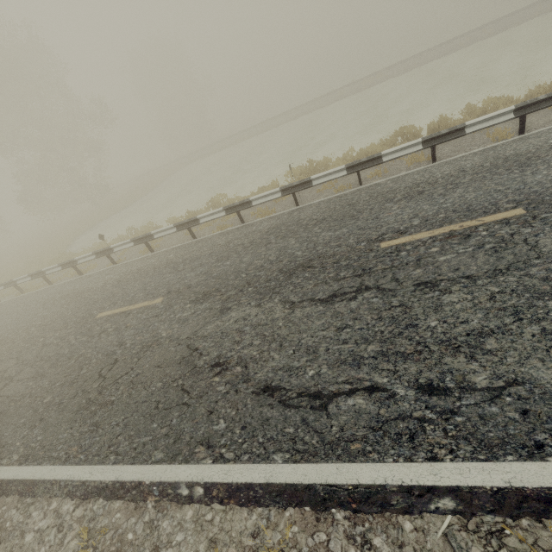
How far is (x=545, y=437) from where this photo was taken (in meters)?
2.32

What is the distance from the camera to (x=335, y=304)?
14.5ft

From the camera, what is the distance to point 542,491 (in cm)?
211

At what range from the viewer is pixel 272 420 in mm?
3330

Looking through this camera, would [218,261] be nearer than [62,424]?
No

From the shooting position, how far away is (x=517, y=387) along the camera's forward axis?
2.65m

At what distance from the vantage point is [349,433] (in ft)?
9.53

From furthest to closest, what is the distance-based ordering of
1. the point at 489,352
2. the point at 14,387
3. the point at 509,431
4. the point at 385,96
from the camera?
1. the point at 385,96
2. the point at 14,387
3. the point at 489,352
4. the point at 509,431

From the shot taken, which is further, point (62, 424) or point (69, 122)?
point (69, 122)

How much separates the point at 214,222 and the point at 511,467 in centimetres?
1074

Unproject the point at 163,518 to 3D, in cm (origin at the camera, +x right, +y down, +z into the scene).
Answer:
(-124, 269, 305)

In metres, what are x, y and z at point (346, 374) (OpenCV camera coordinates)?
(0.87, 1.22, 3.41)

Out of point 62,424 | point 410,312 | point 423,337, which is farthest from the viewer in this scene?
point 62,424

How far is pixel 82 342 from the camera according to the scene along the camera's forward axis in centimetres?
661

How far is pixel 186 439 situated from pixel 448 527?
2.88 meters

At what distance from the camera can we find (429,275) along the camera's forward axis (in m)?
4.13

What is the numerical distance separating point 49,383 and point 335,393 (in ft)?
19.9

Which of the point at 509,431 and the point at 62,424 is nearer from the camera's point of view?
the point at 509,431

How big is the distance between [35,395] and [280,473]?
568 centimetres

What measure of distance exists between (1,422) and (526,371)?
8.48 m

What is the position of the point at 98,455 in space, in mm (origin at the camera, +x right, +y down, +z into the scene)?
(-2509, 2545, 3906)
